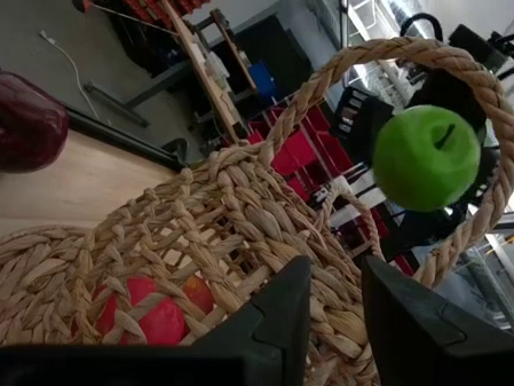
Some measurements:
Operator: Which of the loop handle or the dark red apple is nearest the gripper's fingertips?
Robot: The loop handle
